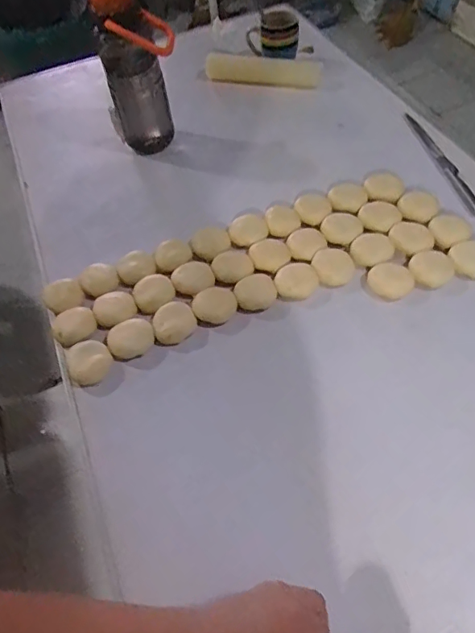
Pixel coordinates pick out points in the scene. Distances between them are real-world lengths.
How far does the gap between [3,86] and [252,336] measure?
3.085 ft

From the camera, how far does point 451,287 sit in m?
0.704

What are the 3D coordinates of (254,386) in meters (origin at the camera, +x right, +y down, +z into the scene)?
(0.023, 0.098, 0.664)

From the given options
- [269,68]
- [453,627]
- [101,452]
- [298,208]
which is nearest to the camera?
[453,627]

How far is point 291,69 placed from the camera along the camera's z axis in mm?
1100

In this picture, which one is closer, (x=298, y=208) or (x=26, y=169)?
(x=298, y=208)

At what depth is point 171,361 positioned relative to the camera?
683 millimetres

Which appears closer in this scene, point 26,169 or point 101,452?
point 101,452

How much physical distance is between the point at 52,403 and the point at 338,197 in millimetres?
1163

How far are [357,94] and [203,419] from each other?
0.709m

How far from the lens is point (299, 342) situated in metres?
0.681

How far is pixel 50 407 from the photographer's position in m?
1.539

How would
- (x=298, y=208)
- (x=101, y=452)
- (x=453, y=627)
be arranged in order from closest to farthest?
(x=453, y=627)
(x=101, y=452)
(x=298, y=208)

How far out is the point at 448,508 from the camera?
0.531 meters

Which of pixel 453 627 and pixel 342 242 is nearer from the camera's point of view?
pixel 453 627

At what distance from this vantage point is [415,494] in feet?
1.788

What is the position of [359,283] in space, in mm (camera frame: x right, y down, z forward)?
(185, -49, 722)

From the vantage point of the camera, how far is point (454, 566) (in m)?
0.497

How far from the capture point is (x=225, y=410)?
2.156 ft

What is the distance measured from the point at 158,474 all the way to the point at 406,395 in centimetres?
34.4

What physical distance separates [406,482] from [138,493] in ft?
1.106

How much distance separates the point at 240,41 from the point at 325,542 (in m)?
1.242

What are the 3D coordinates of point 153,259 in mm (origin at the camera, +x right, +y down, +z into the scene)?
(-134, -90, 764)
